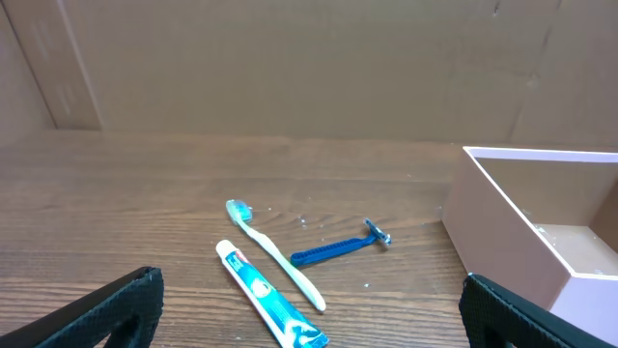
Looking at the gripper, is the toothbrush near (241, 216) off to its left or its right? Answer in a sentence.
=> To reach the toothbrush near (241, 216), the hand has to go left.
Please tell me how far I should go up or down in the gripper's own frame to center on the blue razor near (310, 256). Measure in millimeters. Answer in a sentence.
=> For the arm to point straight at the blue razor near (310, 256), its up/down shift in the tool frame is 145 millimeters down.
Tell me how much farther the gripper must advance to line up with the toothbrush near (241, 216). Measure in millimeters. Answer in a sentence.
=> Along the gripper's pointing direction, the toothbrush near (241, 216) lies ahead of the fingertips by 249 millimeters.
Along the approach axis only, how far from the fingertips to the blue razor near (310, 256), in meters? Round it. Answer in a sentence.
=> Counting only the direction the gripper points, the blue razor near (310, 256) is ahead of the jaw tips by 0.18 meters.
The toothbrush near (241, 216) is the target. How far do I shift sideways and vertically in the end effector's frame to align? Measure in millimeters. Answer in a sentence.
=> The sideways and vertical offset from the gripper's axis to the toothbrush near (241, 216) is 83 millimeters left and 140 millimeters down.
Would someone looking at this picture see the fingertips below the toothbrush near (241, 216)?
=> Yes.
